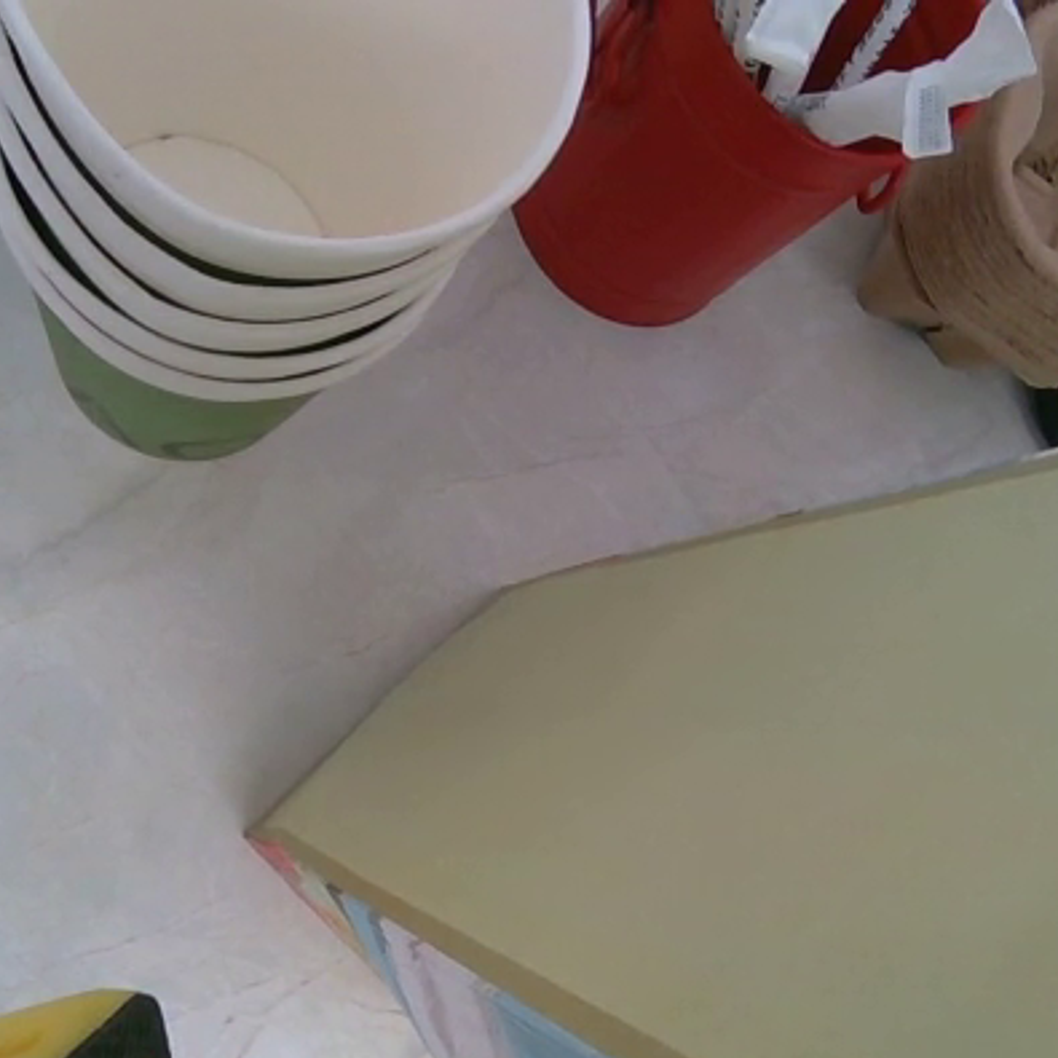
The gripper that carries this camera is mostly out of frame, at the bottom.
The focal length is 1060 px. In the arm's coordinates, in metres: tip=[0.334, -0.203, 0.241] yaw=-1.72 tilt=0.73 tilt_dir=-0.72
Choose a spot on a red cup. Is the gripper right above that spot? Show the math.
Red cup: at (681, 180)
Spot straight below the gripper: (184, 880)
Gap right in the picture ≈ 0.113 m
Gap up in the picture ≈ 0.189 m
Picture right, in the arm's axes = (cos(yaw), sin(yaw)) = (cos(-1.72), sin(-1.72)) = (-0.149, -0.989)
Picture up, in the arm's axes = (-sin(yaw), cos(yaw)) = (0.989, -0.149)
Move = gap right × picture right + gap up × picture up = 0.113 × (-0.149, -0.989) + 0.189 × (0.989, -0.149) = (0.170, -0.140) m
New position = tip + move = (0.334, -0.203) + (0.170, -0.140) = (0.504, -0.343) m
Length of the move = √(0.170² + (-0.140)²) = 0.220 m
Lined up (within 0.02 m)? 0.220 ≥ 0.02, so no
